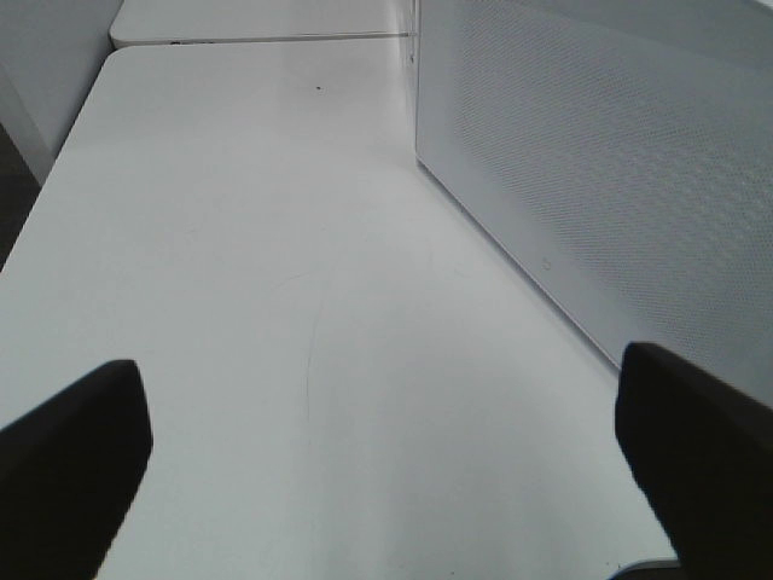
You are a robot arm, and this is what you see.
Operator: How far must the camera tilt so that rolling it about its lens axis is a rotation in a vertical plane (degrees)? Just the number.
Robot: 52
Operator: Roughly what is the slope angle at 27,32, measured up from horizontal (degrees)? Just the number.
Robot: 89
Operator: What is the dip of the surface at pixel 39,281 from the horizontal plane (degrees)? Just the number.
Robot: 0
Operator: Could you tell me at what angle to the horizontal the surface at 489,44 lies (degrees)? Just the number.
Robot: 89
